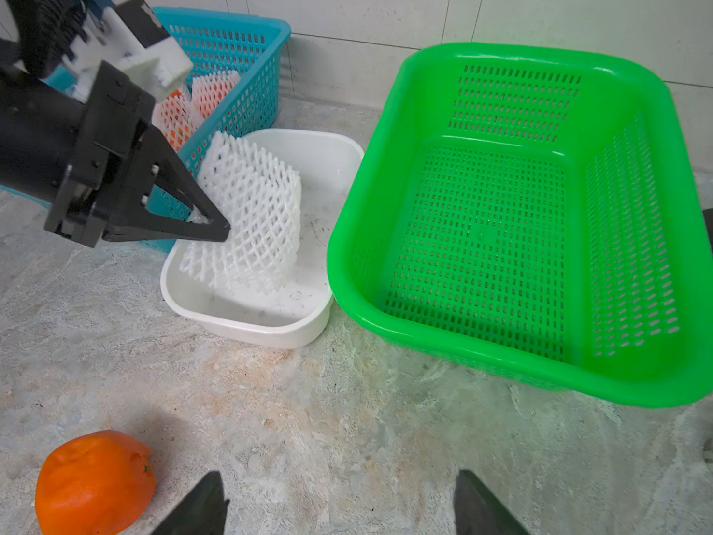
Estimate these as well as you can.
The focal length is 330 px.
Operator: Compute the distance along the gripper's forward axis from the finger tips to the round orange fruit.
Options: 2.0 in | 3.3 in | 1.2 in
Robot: 3.3 in
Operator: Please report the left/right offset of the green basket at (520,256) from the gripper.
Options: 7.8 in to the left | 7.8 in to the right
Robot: 7.8 in to the right
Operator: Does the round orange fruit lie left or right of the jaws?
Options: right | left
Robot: left
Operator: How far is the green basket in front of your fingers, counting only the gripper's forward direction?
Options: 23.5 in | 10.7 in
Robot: 10.7 in
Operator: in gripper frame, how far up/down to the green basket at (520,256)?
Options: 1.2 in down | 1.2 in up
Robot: 1.2 in down
